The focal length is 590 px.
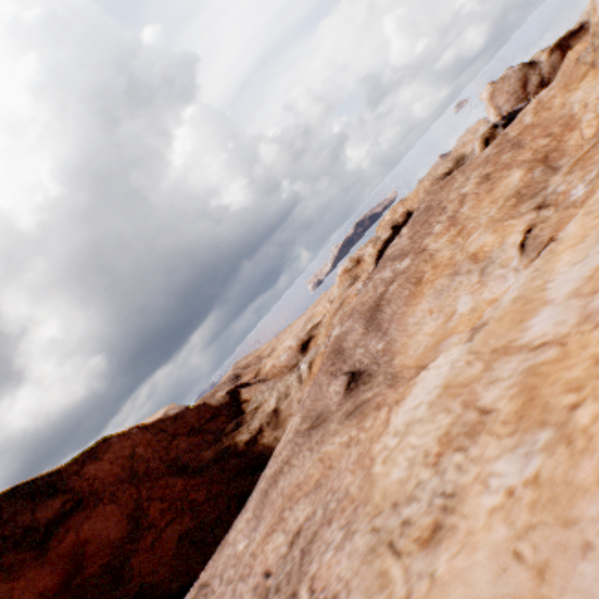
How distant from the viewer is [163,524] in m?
25.9

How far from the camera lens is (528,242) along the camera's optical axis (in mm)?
15059

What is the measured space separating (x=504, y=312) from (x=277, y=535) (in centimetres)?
548

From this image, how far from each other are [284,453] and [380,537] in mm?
8553

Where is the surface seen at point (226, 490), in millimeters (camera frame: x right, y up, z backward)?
(-3344, -8434, -27100)

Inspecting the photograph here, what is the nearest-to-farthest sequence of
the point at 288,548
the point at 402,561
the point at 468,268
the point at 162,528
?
the point at 402,561, the point at 288,548, the point at 468,268, the point at 162,528

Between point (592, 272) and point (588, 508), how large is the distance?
12.6 ft

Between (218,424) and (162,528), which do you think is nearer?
(162,528)

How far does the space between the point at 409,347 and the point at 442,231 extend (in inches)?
278

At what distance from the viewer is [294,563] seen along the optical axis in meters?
8.57

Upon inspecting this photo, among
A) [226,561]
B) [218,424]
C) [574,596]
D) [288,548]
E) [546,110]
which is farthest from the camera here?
[218,424]

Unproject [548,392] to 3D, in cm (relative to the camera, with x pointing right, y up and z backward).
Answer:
(270, -98, -660)

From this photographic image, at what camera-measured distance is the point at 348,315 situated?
21194mm

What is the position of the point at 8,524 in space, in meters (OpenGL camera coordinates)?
(-12.21, -9.30, -24.98)

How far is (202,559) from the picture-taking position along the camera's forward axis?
2509 cm

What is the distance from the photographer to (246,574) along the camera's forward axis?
10412 millimetres

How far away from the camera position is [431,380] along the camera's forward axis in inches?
396

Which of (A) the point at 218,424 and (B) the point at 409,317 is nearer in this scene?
(B) the point at 409,317

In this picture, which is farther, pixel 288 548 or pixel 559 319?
pixel 288 548

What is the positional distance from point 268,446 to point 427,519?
23576 millimetres

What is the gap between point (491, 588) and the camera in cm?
513

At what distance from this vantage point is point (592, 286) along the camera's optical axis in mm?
7526

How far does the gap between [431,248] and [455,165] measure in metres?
12.9
